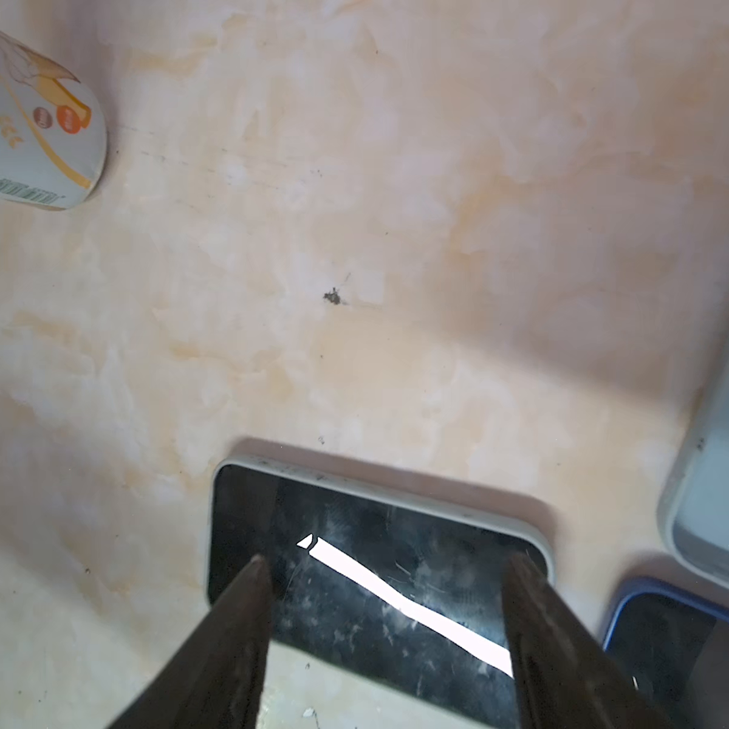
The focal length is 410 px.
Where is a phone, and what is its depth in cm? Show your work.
Pixel: (387, 565)
Opposite edges: (348, 669), (392, 491)
Span in the image = √((392 − 348)² + (669 − 491)²) = 183 px
Actual span ≈ 7.7 cm
Depth = focal length × actual span / span in the image = 410 × 7.7 / 183 = 17.3 cm
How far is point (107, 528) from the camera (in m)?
0.22
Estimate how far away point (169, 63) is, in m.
0.20
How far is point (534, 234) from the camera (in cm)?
15.2
